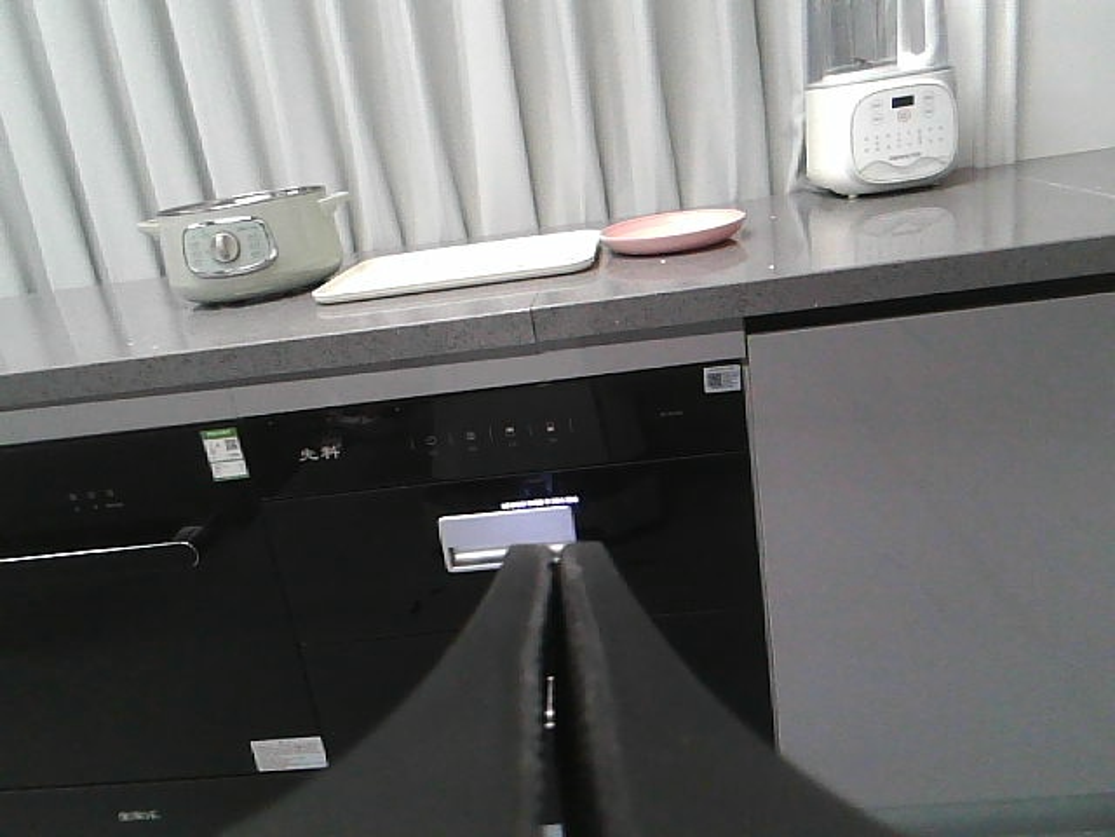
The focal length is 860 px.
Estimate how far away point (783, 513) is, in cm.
100.7
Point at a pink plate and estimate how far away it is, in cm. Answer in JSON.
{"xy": [652, 239], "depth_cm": 108.2}
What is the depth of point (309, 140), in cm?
153.2
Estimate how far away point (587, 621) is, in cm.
9.3
